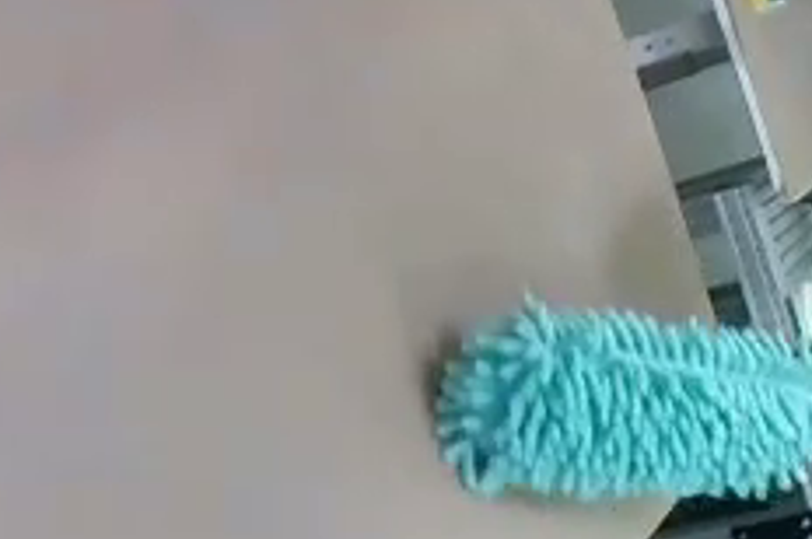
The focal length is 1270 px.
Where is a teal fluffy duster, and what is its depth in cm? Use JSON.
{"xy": [589, 407], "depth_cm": 67.1}
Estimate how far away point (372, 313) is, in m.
0.62
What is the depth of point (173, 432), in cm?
48.4
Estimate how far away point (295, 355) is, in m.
0.56
